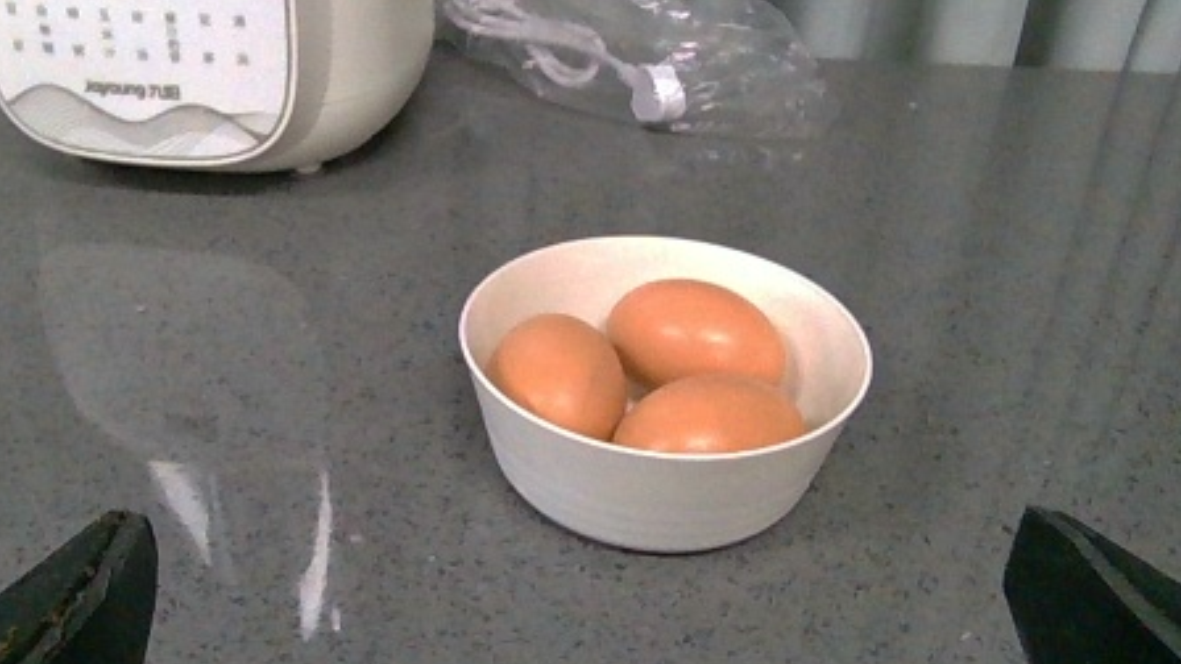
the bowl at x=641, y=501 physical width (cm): 10.7
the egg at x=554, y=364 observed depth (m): 0.303
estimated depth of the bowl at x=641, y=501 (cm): 27.5
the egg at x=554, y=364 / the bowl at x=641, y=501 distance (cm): 4.9
